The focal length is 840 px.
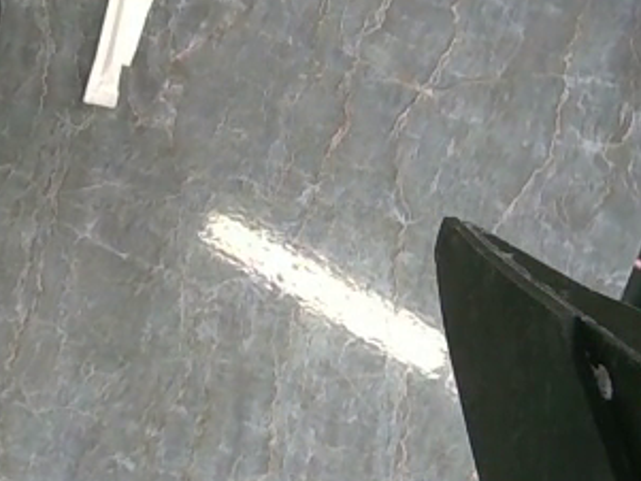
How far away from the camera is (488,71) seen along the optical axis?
44.6 cm

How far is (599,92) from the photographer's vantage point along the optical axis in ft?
1.520

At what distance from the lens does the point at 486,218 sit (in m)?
0.435

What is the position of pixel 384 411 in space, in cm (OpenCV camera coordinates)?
(2.8, 7.9, 40.7)

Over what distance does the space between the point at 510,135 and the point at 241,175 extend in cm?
14.4

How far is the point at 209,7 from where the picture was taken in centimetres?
40.5

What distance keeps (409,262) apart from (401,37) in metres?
0.116

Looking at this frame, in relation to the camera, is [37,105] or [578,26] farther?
[578,26]

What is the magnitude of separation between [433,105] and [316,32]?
7.1 centimetres

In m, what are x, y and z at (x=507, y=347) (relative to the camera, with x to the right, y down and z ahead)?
(0.026, 0.015, 0.124)

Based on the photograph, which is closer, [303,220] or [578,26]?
[303,220]

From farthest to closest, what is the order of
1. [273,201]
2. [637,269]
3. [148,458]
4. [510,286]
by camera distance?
[637,269]
[273,201]
[148,458]
[510,286]

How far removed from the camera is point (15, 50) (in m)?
0.375

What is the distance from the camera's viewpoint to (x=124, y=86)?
1.274 feet

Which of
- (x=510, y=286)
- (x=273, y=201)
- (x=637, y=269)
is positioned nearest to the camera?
(x=510, y=286)

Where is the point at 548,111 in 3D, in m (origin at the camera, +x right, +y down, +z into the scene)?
(0.118, -0.069, 0.453)

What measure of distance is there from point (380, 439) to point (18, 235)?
0.191 m

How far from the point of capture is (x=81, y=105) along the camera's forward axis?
15.02 inches

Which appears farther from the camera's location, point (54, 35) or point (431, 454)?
point (431, 454)

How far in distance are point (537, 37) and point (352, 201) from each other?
141mm

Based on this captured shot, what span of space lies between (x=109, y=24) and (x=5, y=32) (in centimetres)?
5.0

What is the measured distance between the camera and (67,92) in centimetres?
38.0

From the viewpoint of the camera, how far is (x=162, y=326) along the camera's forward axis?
381mm
